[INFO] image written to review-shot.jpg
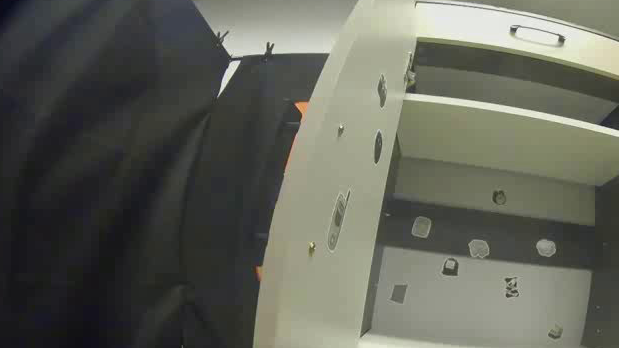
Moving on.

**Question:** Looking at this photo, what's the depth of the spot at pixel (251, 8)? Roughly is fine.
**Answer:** 1.79 m.

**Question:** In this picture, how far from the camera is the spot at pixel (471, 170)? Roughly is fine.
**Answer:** 0.69 m.

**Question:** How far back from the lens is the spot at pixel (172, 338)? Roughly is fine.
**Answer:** 0.78 m.

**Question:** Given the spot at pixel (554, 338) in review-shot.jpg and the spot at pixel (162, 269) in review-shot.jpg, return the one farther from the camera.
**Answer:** The spot at pixel (162, 269) in review-shot.jpg.

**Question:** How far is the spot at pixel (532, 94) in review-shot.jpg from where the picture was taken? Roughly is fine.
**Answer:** 0.57 m.

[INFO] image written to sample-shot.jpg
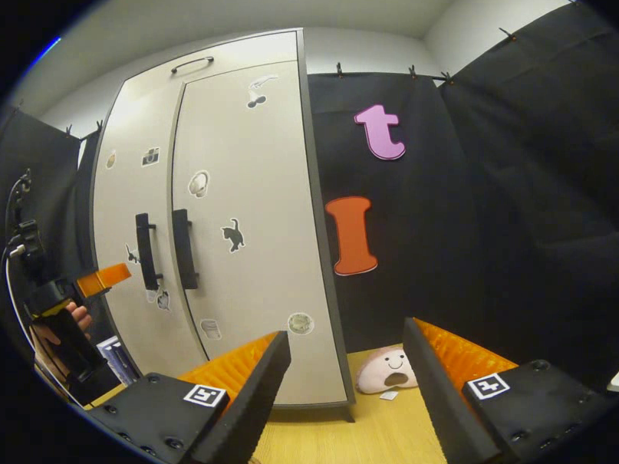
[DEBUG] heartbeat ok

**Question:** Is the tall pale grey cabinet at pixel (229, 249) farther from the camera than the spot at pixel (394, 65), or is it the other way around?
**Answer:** The spot at pixel (394, 65).

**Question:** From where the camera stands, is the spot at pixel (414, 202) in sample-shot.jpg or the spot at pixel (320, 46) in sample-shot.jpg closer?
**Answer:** The spot at pixel (414, 202) in sample-shot.jpg.

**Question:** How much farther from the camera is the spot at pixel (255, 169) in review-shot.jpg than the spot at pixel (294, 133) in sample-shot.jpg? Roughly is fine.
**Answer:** 0.72 m.

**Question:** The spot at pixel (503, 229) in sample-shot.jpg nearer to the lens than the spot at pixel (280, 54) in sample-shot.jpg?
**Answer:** No.

